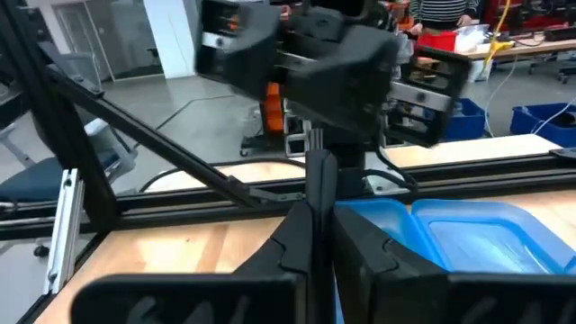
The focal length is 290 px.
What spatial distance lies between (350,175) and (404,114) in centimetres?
21.2

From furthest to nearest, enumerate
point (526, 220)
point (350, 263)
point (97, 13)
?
point (97, 13), point (526, 220), point (350, 263)

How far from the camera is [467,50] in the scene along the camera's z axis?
179.9cm

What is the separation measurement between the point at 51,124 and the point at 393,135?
393 mm

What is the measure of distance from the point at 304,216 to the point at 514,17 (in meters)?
2.962

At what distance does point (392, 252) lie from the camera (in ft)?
0.221

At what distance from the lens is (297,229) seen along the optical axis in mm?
81

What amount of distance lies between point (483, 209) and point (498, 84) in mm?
3875

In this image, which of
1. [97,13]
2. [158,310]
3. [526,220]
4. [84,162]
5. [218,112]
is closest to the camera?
[158,310]

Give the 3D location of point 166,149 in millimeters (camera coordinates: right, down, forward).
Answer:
(-157, -18, 371)

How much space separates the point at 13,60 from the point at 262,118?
205.7cm

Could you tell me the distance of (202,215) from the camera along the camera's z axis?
0.415 m

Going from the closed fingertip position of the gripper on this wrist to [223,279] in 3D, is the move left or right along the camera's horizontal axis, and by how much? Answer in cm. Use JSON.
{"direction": "left", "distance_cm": 1.9}

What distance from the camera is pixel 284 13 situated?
0.190 meters

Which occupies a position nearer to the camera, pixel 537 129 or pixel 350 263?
pixel 350 263

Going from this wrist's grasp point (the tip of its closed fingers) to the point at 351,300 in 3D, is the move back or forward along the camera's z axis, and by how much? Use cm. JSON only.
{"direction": "back", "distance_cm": 3.5}

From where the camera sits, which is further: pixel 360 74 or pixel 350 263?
pixel 360 74

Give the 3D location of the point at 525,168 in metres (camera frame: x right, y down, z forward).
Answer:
(0.349, 0.008, 0.429)

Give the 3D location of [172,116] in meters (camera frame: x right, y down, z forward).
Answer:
(-1.476, -0.591, 3.657)

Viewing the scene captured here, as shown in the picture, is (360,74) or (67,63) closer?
(360,74)

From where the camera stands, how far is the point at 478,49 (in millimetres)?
1788

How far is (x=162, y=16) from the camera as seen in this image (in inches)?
185.10

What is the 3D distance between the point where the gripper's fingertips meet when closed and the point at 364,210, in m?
0.281

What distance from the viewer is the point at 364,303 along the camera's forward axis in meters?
0.065

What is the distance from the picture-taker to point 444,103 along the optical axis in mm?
168

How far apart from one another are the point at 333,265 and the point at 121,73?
6162 mm

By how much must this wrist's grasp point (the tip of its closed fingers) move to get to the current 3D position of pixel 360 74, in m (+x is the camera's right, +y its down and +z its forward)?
(0.029, -0.068, 0.053)
